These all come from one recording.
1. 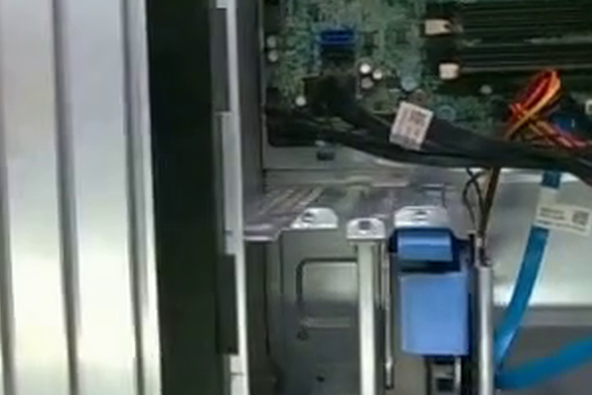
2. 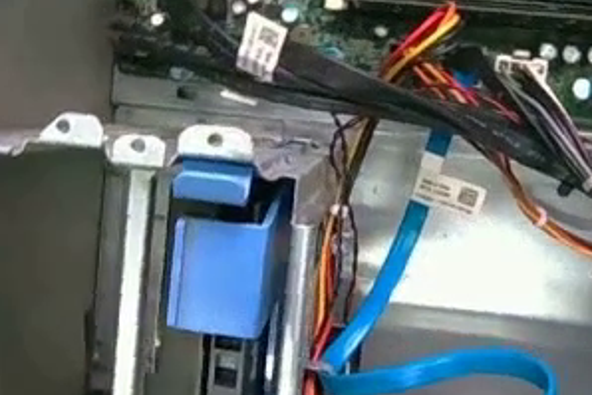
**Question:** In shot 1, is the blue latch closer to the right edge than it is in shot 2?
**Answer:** yes

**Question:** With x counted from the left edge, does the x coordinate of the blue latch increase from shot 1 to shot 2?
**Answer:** no

